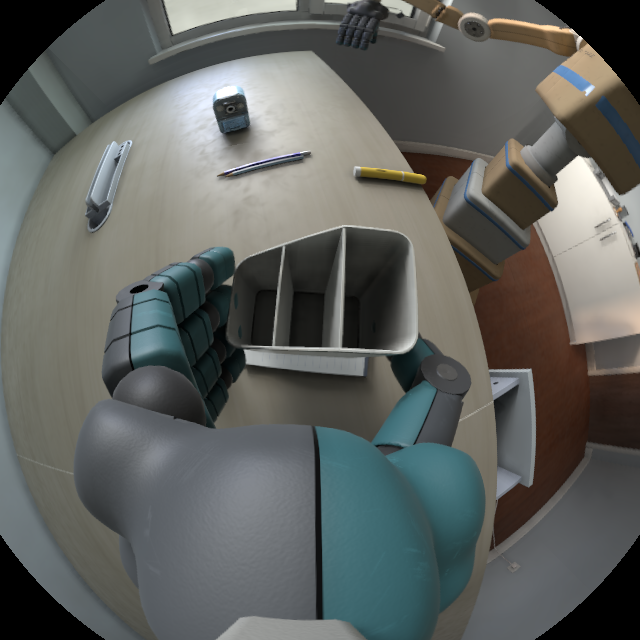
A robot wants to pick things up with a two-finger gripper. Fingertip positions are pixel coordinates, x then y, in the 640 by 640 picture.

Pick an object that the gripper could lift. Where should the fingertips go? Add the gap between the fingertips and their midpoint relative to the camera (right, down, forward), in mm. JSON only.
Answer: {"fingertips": [[374, 187], [385, 167]], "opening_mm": 58, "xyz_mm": [95, -226, 311]}

